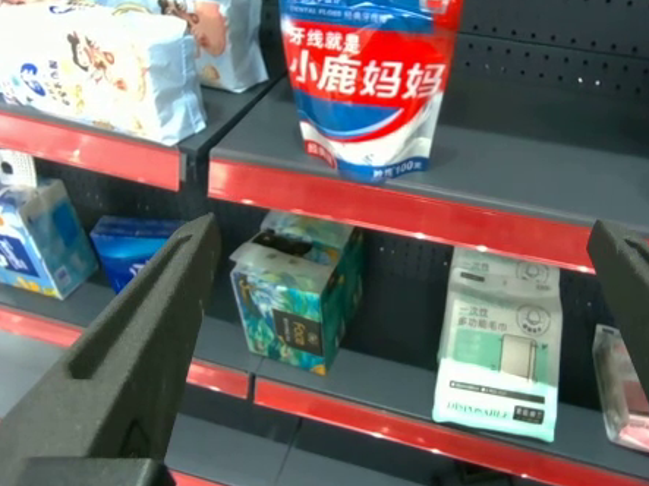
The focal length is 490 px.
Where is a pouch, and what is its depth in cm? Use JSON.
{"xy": [372, 72], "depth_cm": 38.9}
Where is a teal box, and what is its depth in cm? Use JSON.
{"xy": [293, 283], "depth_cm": 61.6}
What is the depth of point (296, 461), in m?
0.953
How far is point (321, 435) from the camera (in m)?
0.992
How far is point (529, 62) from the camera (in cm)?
60.7
